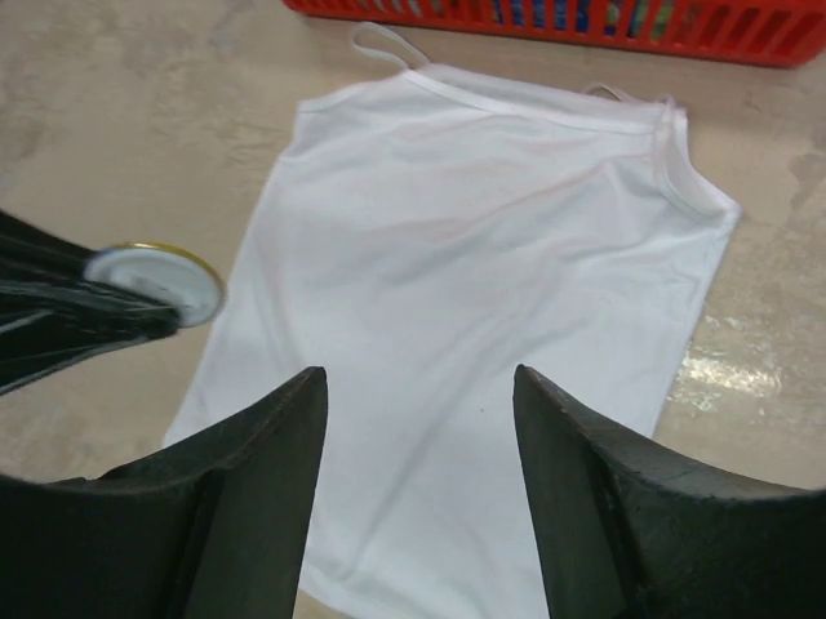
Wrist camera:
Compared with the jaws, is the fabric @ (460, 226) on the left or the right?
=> right
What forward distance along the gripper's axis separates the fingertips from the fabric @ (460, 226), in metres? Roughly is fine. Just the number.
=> 0.19
